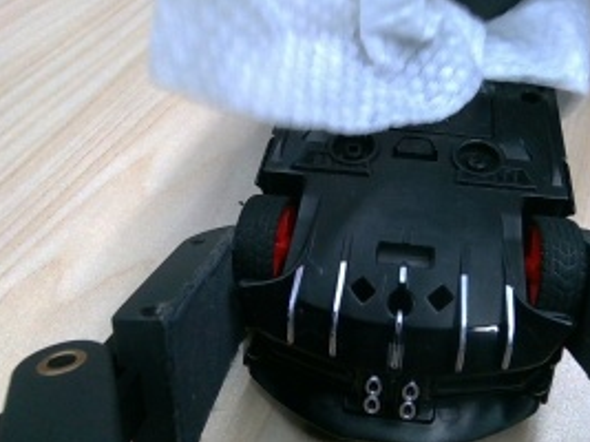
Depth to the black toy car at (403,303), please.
~2.9 inches.
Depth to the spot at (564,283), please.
~2.9 inches.
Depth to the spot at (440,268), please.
~3.0 inches.
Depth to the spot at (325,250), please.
~3.2 inches.
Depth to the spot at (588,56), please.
~4.4 inches.
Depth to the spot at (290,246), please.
~3.3 inches.
